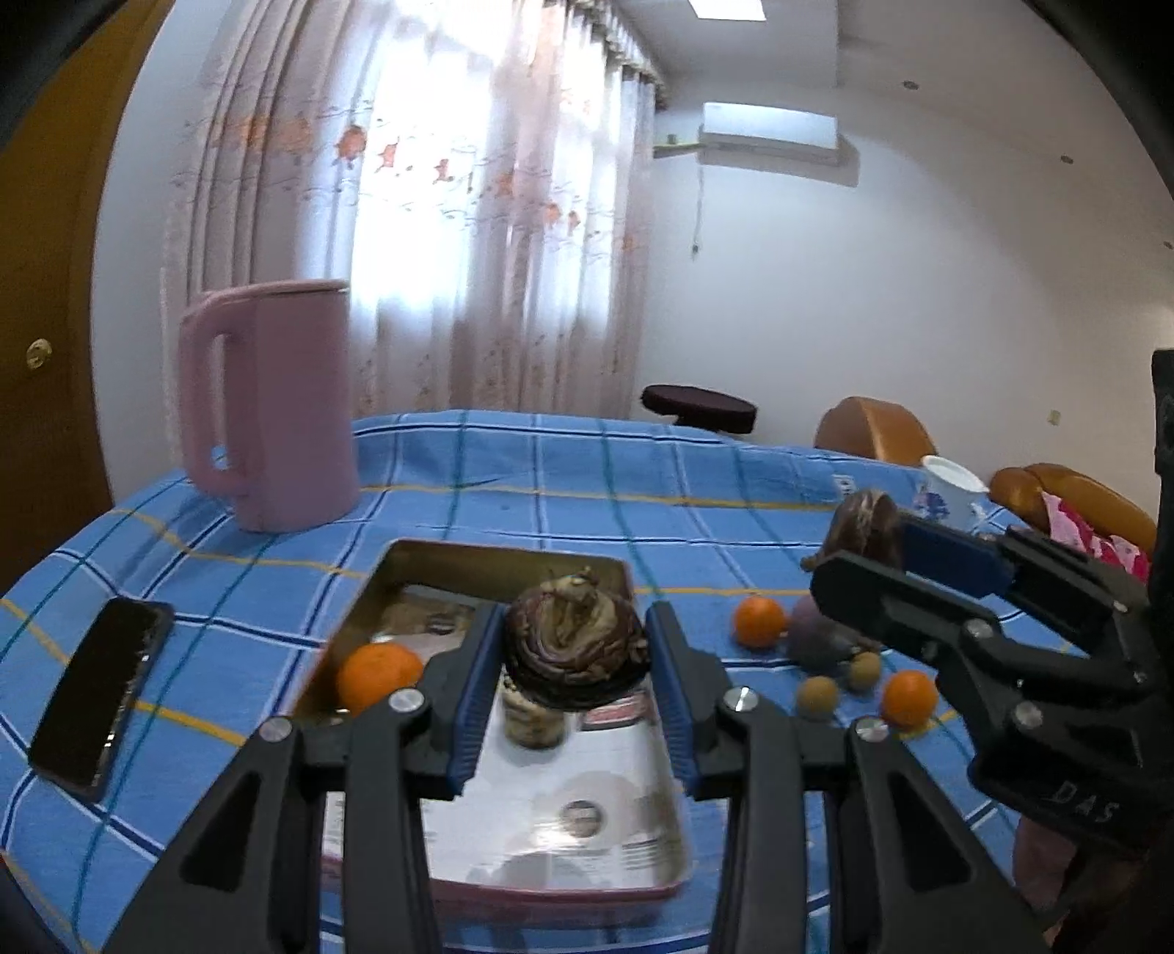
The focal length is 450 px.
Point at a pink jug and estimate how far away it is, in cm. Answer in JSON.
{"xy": [268, 404], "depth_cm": 29.4}
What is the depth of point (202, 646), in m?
0.193
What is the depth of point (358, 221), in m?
0.834
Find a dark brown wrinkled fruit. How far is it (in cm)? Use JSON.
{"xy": [574, 646], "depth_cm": 10.4}
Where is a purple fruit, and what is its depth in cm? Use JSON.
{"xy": [815, 639], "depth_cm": 23.3}
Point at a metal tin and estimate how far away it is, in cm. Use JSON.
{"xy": [470, 562], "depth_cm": 27.1}
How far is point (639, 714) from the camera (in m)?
0.210
